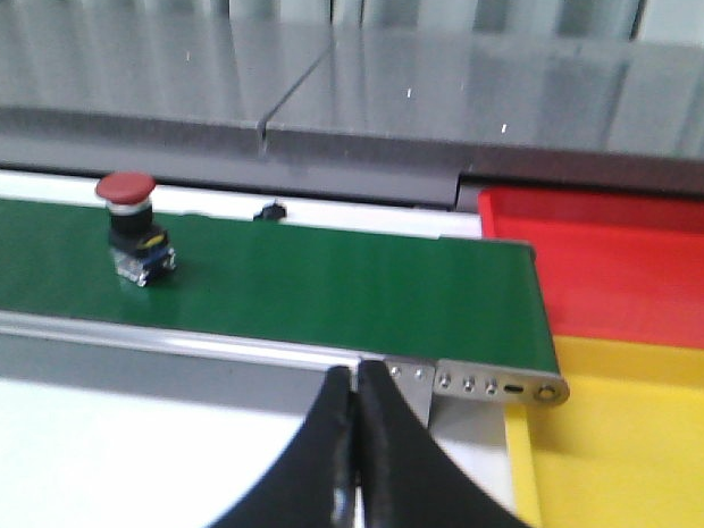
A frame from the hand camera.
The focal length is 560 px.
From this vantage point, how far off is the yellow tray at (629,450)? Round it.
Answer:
38 cm
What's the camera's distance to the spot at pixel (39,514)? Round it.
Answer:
34 cm
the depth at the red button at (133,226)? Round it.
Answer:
40 cm
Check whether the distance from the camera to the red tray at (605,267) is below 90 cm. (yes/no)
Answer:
Yes
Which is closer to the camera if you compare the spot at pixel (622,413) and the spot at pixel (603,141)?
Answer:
The spot at pixel (622,413)
